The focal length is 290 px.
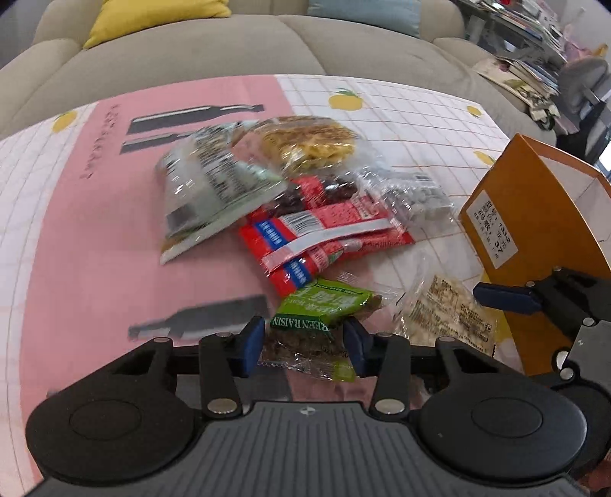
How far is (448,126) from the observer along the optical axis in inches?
15.43

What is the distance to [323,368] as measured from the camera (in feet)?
0.475

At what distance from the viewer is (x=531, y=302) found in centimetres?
14.0

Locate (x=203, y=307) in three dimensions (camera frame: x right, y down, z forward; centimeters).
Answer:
(-6.9, 3.5, 18.0)

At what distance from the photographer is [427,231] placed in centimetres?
24.9

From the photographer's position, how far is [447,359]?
78 mm

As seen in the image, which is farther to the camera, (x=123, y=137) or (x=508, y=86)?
(x=508, y=86)

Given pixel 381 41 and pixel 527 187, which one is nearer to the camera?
pixel 527 187

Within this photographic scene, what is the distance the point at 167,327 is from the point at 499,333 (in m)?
0.266

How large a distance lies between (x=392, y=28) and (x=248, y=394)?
1.171 metres

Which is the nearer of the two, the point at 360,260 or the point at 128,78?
the point at 360,260

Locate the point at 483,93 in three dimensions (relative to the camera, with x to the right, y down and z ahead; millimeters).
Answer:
(502, -460, 594)

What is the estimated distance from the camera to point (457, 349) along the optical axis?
84mm

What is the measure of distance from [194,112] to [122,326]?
268mm

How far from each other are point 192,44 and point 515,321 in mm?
708

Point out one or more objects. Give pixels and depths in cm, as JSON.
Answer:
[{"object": "green raisin packet", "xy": [321, 325], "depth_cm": 13.6}, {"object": "grey-green packet", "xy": [206, 191], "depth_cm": 17.7}, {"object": "tablecloth", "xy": [76, 229], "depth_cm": 19.2}, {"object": "beige sofa", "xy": [172, 50], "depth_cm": 42.1}]

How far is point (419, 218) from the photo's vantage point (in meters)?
0.240

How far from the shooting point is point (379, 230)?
0.228 meters
